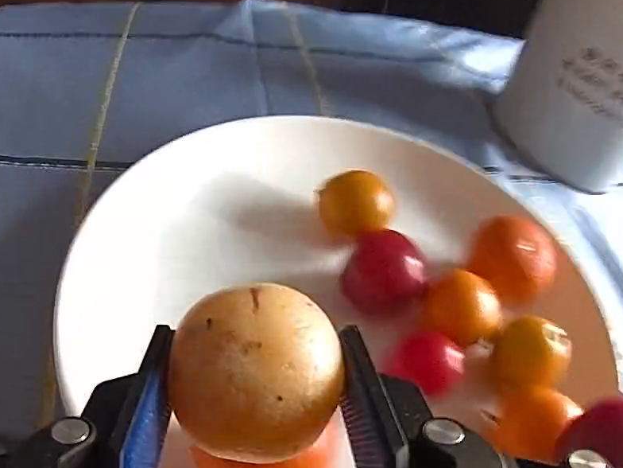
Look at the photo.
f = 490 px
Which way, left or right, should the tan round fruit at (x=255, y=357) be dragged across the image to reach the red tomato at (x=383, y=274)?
right
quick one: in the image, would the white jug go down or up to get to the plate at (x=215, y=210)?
down
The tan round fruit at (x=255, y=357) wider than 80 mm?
No.
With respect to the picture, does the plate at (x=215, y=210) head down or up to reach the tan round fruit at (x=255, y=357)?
down
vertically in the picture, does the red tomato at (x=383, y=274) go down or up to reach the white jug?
up
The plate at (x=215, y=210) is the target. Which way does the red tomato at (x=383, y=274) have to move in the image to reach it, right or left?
left
